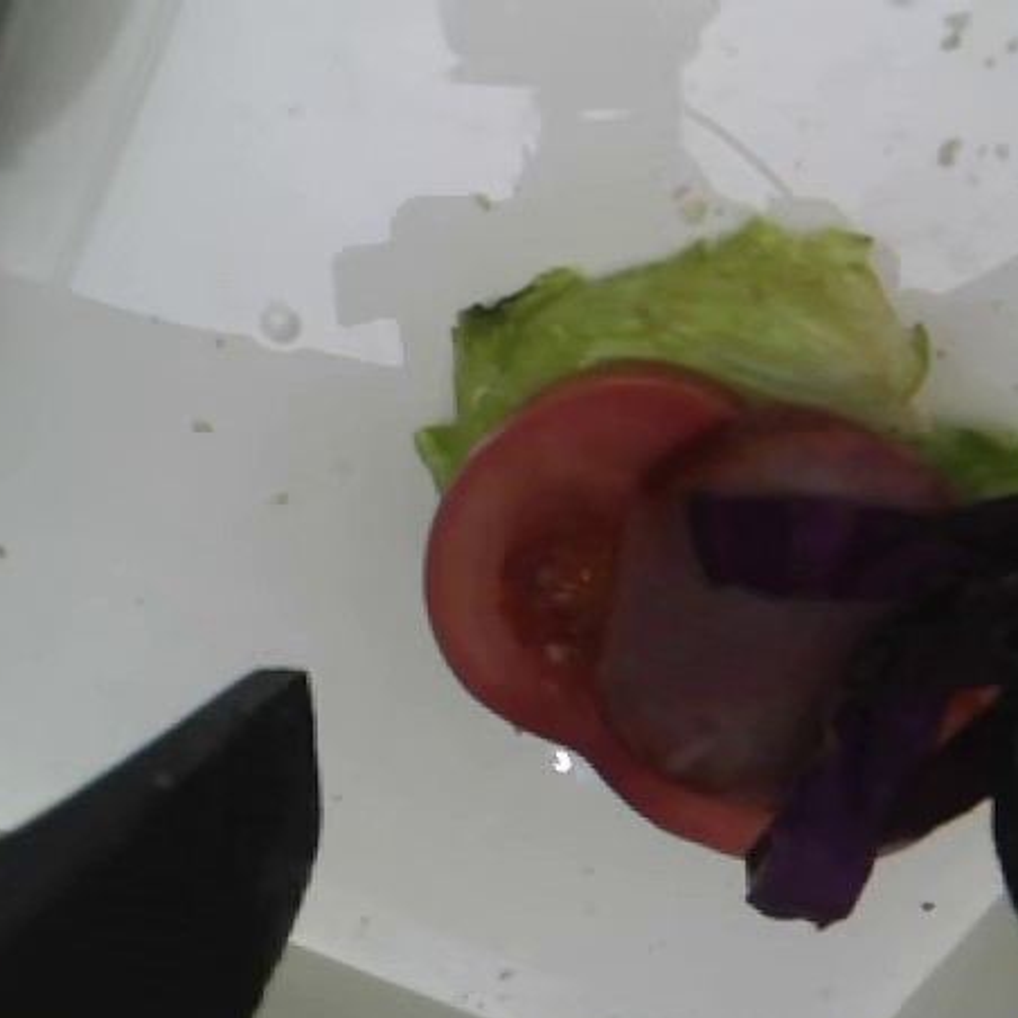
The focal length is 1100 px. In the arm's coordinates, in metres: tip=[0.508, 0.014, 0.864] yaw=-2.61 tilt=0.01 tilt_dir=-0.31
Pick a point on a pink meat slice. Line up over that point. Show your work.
Pink meat slice: pixel (717, 676)
Going straight down, the gripper lands at: (657, 612)
Gap right in the picture: about 0.008 m
Gap up in the picture: about -0.012 m
Picture right, in the arm's axes = (cos(yaw), sin(yaw)) = (cos(-2.61), sin(-2.61)) = (-0.862, -0.507)
Picture up, in the arm's axes = (-sin(yaw), cos(yaw)) = (0.507, -0.862)
Move = gap right * picture right + gap up * picture up = 0.008 * (-0.862, -0.507) + (-0.012) * (0.507, -0.862) = (-0.013, 0.006) m
New position = tip + move = (0.508, 0.014) + (-0.013, 0.006) = (0.495, 0.020) m
Length of the move = sqrt((-0.013)^2 + 0.006^2) = 0.014 m
Already lined up (within 0.02 m)? 0.014 < 0.02, so yes
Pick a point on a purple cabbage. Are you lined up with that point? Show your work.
Purple cabbage: pixel (976, 579)
Going straight down, the gripper lands at: (657, 612)
Gap right in the picture: about 0.040 m
Gap up in the picture: about 0.008 m
Picture right, in the arm's axes = (cos(yaw), sin(yaw)) = (cos(-2.61), sin(-2.61)) = (-0.862, -0.507)
Picture up, in the arm's axes = (-sin(yaw), cos(yaw)) = (0.507, -0.862)
Move = gap right * picture right + gap up * picture up = 0.040 * (-0.862, -0.507) + 0.008 * (0.507, -0.862) = (-0.030, -0.027) m
New position = tip + move = (0.508, 0.014) + (-0.030, -0.027) = (0.478, -0.013) m
Length of the move = sqrt((-0.030)^2 + (-0.027)^2) = 0.040 m
Lined up (within 0.02 m)? 0.040 >= 0.02, so no
